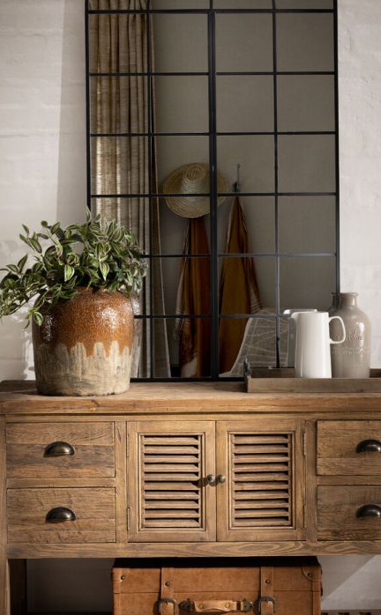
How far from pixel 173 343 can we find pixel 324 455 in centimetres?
80

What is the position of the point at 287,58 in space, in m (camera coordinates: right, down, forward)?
(0.35, -0.92, 3.58)

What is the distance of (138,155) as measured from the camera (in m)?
3.59

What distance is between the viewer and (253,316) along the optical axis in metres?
3.62

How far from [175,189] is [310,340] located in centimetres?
81

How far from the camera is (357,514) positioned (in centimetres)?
307

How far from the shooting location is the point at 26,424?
307 cm

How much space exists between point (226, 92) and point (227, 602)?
1.78 m

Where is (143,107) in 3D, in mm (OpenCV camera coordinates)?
(-173, -736, 3584)

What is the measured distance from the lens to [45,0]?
352 centimetres

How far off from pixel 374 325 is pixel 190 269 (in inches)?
27.8

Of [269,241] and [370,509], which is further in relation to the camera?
[269,241]

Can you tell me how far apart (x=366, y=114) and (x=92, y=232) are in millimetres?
1127

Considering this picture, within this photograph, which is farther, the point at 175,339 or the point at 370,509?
the point at 175,339

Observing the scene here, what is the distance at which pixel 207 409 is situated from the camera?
3059 millimetres

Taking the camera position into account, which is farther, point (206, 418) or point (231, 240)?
point (231, 240)

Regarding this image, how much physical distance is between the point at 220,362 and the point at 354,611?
1.02 metres

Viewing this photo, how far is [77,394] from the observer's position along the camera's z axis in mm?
3099

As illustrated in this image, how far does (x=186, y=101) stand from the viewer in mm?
3579

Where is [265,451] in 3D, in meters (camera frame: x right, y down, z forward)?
(0.24, 0.45, 3.08)

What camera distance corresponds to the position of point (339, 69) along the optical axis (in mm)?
3529
